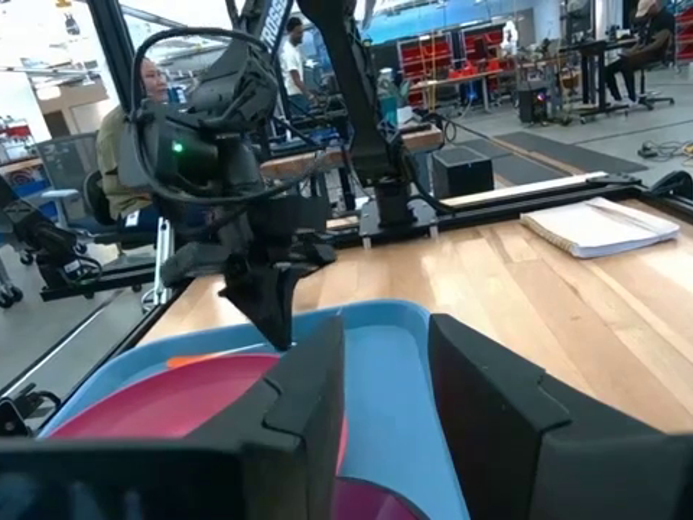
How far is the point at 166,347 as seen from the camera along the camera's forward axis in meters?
0.516

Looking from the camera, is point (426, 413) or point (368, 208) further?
point (368, 208)

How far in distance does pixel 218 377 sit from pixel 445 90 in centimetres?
530.8

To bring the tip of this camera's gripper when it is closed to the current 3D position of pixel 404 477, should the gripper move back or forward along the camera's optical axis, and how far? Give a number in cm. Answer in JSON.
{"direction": "forward", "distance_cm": 19.4}

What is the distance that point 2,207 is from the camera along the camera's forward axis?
2.354 feet

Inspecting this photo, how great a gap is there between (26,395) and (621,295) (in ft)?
1.945

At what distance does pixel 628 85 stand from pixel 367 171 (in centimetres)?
506.8

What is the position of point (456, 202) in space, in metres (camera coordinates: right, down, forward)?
(0.198, -0.102, 0.832)

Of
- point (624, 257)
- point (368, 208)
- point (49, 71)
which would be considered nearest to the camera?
point (624, 257)

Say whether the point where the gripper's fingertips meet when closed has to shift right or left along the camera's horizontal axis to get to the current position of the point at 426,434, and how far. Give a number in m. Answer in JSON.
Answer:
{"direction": "right", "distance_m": 0.047}

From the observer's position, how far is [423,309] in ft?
1.575

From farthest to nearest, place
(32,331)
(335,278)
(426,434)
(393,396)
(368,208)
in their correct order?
(32,331)
(368,208)
(335,278)
(393,396)
(426,434)

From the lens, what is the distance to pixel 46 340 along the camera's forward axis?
264.4 centimetres

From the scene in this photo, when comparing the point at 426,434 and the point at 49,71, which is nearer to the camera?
the point at 426,434

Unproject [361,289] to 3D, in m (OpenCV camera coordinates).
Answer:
(0.020, 0.038, 0.606)

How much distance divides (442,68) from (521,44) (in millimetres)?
857

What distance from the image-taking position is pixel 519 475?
63 millimetres

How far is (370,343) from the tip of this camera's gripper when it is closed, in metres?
0.375

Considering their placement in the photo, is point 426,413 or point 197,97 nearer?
point 426,413

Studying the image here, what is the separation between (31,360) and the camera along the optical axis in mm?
2449

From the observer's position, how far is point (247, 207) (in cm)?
40.5

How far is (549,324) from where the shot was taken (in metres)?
0.447

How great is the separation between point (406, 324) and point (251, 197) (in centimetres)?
20.9

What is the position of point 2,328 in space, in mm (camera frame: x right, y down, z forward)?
(-2196, 438, 2954)

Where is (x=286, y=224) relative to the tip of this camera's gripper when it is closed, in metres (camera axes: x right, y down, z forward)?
(-0.064, -0.050, 0.310)

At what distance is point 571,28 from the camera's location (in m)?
4.654

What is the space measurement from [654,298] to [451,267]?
0.761 ft
